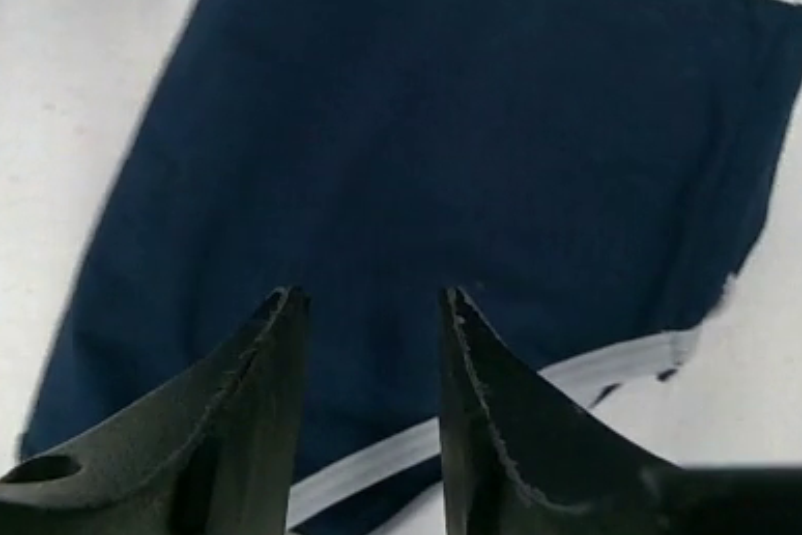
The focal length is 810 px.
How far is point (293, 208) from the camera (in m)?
0.197
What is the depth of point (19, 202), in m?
0.214
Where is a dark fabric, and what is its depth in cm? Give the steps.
Pixel: (434, 81)
Edges: (148, 108), (644, 335)
Apparent size = √((644 - 148)² + (335 - 108)²) = 545 px
Real size ≈ 13.9 cm
Depth = focal length · real size / apparent size = 810 · 13.9 / 545 = 20.7 cm
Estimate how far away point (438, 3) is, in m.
0.193
